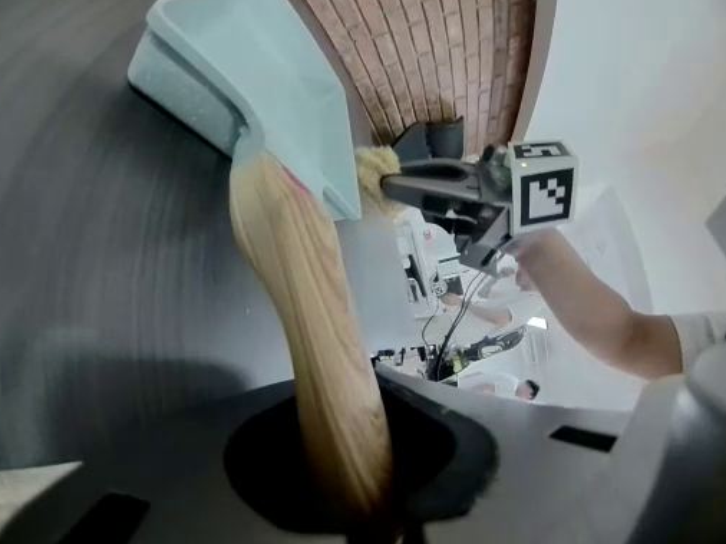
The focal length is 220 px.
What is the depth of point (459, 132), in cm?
82.6
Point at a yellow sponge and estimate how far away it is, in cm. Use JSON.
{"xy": [376, 164], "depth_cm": 21.0}
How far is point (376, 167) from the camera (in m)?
0.212
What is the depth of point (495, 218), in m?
0.174
